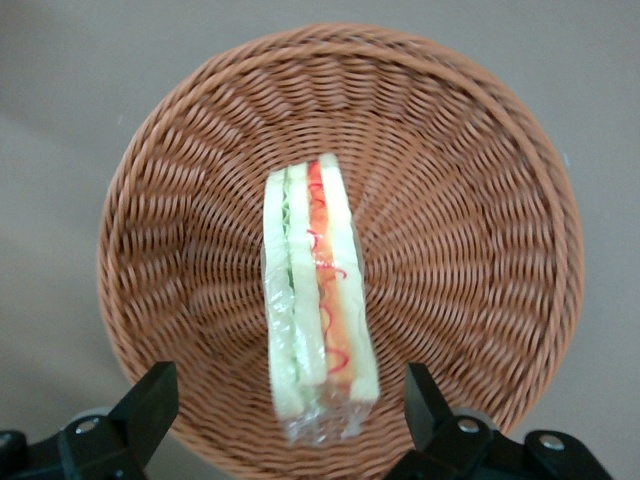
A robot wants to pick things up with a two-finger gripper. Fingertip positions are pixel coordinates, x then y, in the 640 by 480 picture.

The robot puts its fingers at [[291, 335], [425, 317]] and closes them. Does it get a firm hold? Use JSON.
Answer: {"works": false, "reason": "finger_hits_object"}

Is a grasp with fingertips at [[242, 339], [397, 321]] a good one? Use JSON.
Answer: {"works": true}

